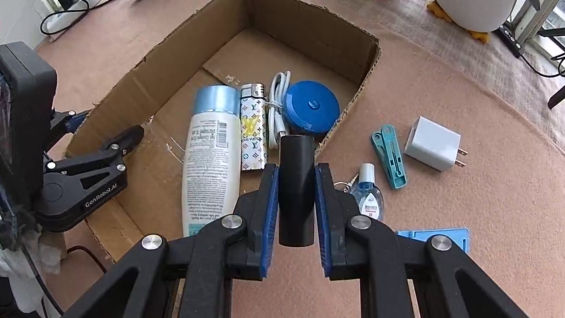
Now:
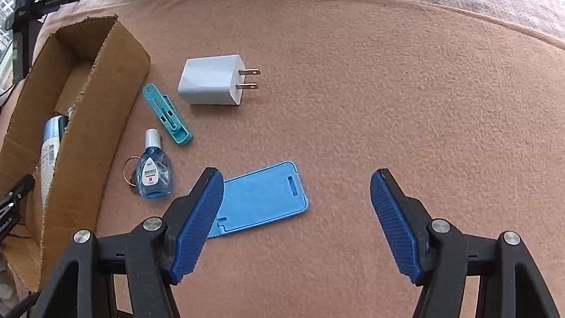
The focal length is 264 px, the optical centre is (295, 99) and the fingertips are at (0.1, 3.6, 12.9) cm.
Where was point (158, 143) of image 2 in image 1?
[373, 179]
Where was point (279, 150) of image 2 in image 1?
[460, 218]
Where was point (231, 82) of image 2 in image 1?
[455, 157]
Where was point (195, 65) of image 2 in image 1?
[427, 126]
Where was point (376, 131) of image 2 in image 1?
[508, 223]
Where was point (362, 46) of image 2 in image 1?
[516, 159]
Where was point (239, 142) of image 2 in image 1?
[437, 202]
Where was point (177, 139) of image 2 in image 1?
[396, 184]
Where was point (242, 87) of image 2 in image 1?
[457, 163]
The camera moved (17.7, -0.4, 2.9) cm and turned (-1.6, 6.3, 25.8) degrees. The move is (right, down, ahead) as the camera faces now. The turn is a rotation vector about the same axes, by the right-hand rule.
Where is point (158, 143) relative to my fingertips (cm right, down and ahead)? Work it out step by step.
Same point in image 1: (373, 179)
Lens distortion: too large to triangulate
Depth ≈ 18.8 cm
Right of the camera ≈ -10.9 cm
Down from the camera ≈ 3.5 cm
Offset = (right, down, depth) − fingertips = (-10.9, 3.5, 18.8) − (0.1, 3.6, 12.9) = (-11.0, -0.1, 5.9) cm
Would closing now pinch that exact spot? no
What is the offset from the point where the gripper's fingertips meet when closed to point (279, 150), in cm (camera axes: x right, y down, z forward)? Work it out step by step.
Same point in image 1: (460, 218)
Lens distortion: too large to triangulate
Depth ≈ 18.4 cm
Right of the camera = (x − centre x) × depth ÷ focal length = (279 − 295) × 18.4 ÷ 264 = -1.1 cm
Down from the camera = (y − centre y) × depth ÷ focal length = (150 − 99) × 18.4 ÷ 264 = 3.6 cm
Offset = (right, down, depth) − fingertips = (-1.1, 3.6, 18.4) − (0.1, 3.6, 12.9) = (-1.2, 0.0, 5.5) cm
Would closing now pinch that exact spot? no
